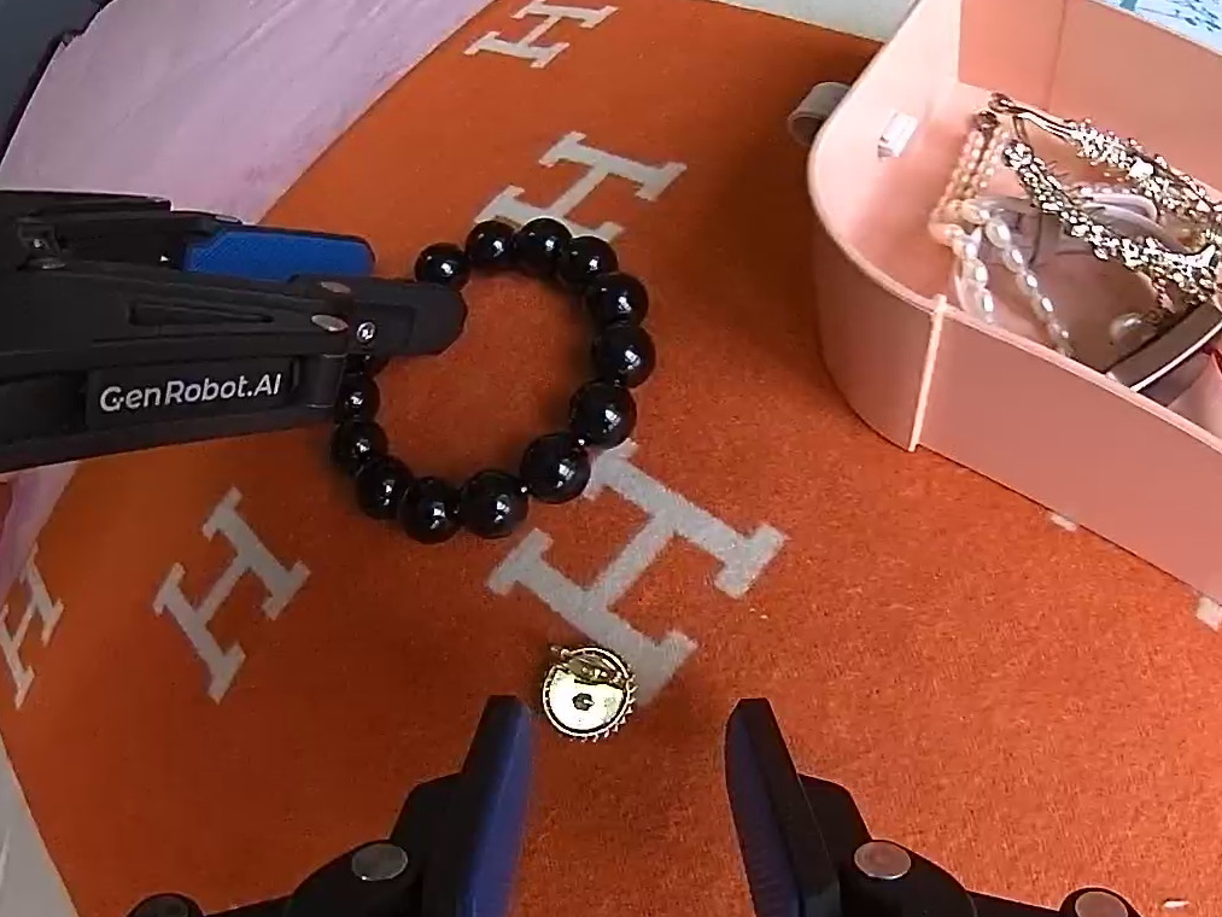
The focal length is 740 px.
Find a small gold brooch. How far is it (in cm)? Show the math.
Location: (583, 698)
Edges: (539, 693), (635, 693)
Size in the image = 635 - 539 = 96 px
Actual size ≈ 1.9 cm
Distance = focal length * actual size / size in the image = 740 * 1.9 / 96 = 14.6 cm
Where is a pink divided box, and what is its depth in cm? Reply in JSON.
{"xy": [1198, 438], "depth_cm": 8.7}
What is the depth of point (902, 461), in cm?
14.7
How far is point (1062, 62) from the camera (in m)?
0.148
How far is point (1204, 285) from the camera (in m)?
0.115
